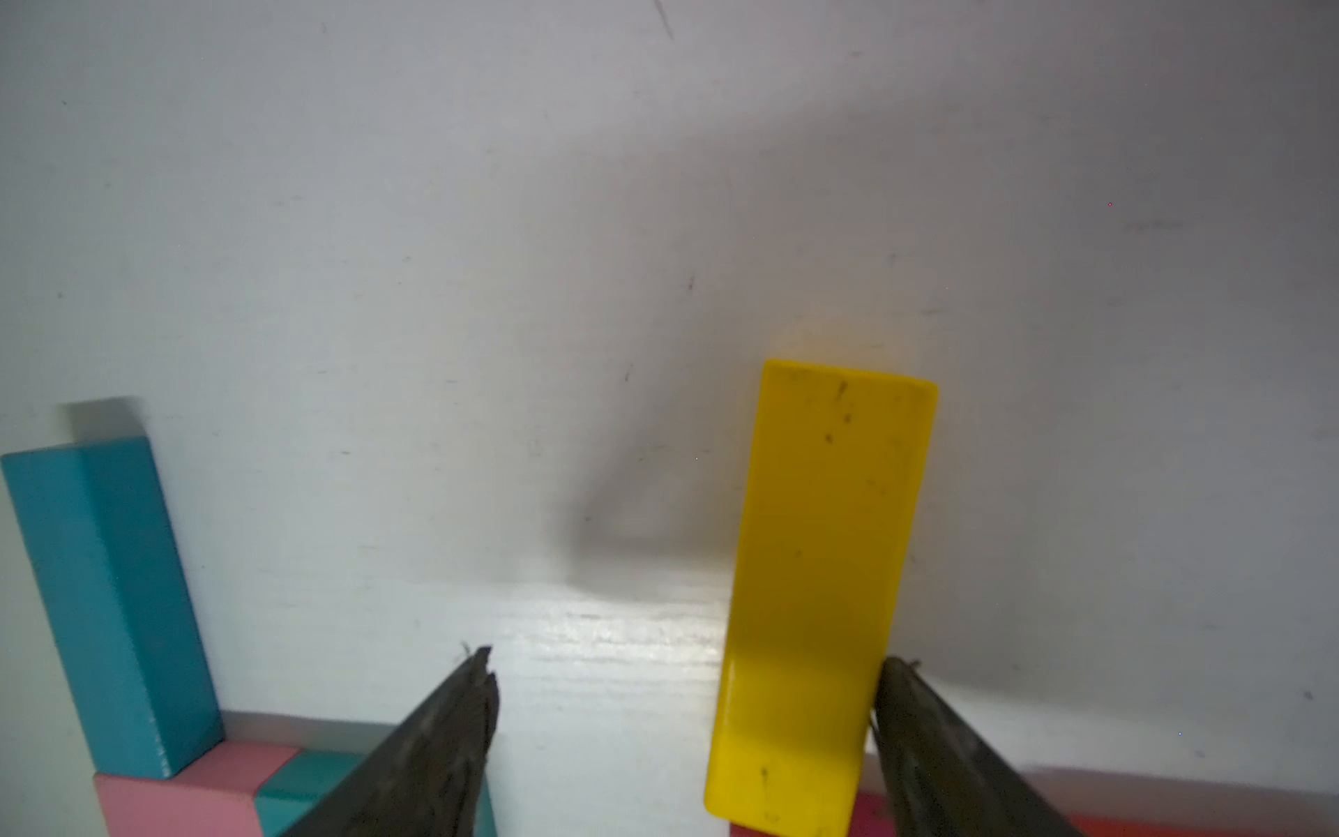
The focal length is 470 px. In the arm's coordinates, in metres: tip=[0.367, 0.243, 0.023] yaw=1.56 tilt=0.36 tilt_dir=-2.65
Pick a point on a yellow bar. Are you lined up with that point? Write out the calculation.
Yellow bar: pixel (844, 425)
Spot straight below the gripper: (703, 632)
Error right in the image ≈ 0.026 m
Error up in the image ≈ 0.050 m
Image right, in the arm's axes = (cos(yaw), sin(yaw)) = (cos(1.56), sin(1.56)) = (0.011, 1.000)
Image up, in the arm's axes = (-sin(yaw), cos(yaw)) = (-1.000, 0.011)
Move = error right × image right + error up × image up = 0.026 × (0.011, 1.000) + 0.050 × (-1.000, 0.011) = (-0.050, 0.027) m
New position = tip + move = (0.367, 0.243) + (-0.050, 0.027) = (0.317, 0.270) m
Distance to move = √((-0.050)² + 0.027²) = 0.057 m
Lined up (within 0.02 m)? 0.057 ≥ 0.02, so no
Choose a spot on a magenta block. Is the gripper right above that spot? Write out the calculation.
Magenta block: pixel (197, 803)
Spot straight below the gripper: (703, 632)
Error right in the image ≈ -0.137 m
Error up in the image ≈ -0.053 m
Image right, in the arm's axes = (cos(yaw), sin(yaw)) = (cos(1.56), sin(1.56)) = (0.011, 1.000)
Image up, in the arm's axes = (-sin(yaw), cos(yaw)) = (-1.000, 0.011)
Move = error right × image right + error up × image up = -0.137 × (0.011, 1.000) + (-0.053) × (-1.000, 0.011) = (0.051, -0.138) m
New position = tip + move = (0.367, 0.243) + (0.051, -0.138) = (0.418, 0.105) m
Distance to move = √(0.051² + (-0.138)²) = 0.147 m
Lined up (within 0.02 m)? 0.147 ≥ 0.02, so no
